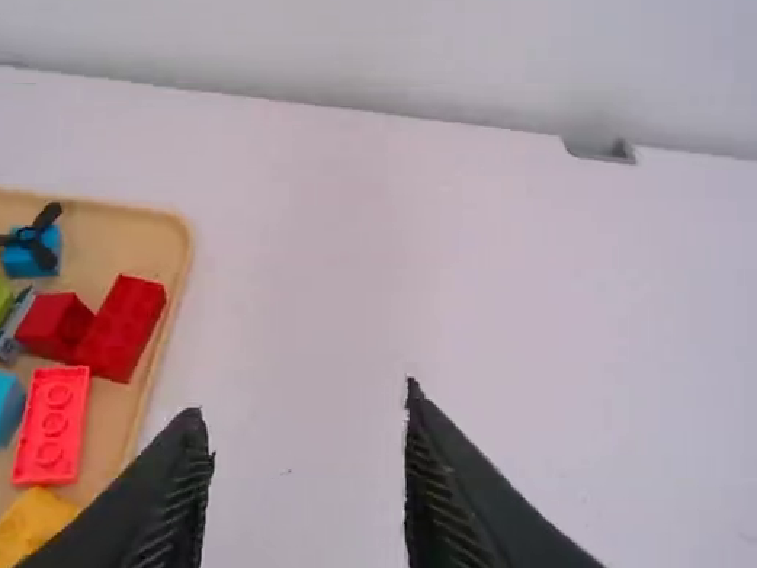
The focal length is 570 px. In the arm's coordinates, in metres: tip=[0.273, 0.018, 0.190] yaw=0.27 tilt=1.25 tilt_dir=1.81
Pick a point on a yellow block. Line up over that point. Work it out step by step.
Yellow block: pixel (23, 528)
Going straight down, the gripper lands: below the image
Offset right in the image ≈ -0.119 m
Offset up in the image ≈ 0.046 m
Image right, in the arm's axes = (cos(yaw), sin(yaw)) = (cos(0.27), sin(0.27)) = (0.964, 0.267)
Image up, in the arm's axes = (-sin(yaw), cos(yaw)) = (-0.267, 0.964)
Move = offset right * image right + offset up * image up = -0.119 * (0.964, 0.267) + 0.046 * (-0.267, 0.964) = (-0.127, 0.013) m
New position = tip + move = (0.273, 0.018) + (-0.127, 0.013) = (0.146, 0.031) m
Distance to move = sqrt((-0.127)^2 + 0.013^2) = 0.128 m
Lined up already (within 0.02 m)? 0.128 >= 0.02, so no
